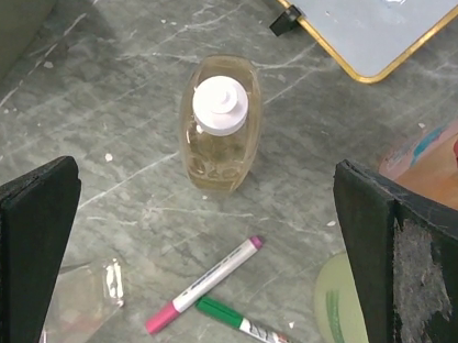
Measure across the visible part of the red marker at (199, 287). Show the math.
True size ≈ 12.4 cm
Opposite edges: (147, 331), (261, 238)
Size in the image = sqrt((261 - 147)^2 + (331 - 238)^2) = 147 px
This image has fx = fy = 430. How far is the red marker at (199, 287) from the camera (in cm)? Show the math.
Depth = focal length * true size / size in the image = 430 * 12.4 / 147 = 36.3 cm
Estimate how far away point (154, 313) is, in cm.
37.8
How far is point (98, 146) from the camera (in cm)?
41.0
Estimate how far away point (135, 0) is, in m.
0.441
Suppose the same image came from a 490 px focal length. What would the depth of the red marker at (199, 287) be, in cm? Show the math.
Depth = focal length * true size / size in the image = 490 * 12.4 / 147 = 41.3 cm
